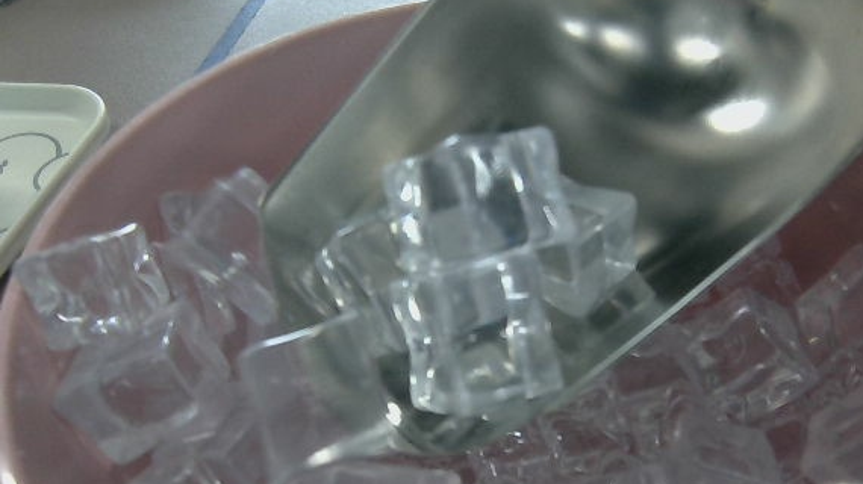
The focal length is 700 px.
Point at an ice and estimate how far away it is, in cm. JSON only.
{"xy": [115, 303], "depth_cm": 14.8}
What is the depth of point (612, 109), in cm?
17.3
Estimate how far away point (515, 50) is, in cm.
17.0
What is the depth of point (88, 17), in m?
0.410
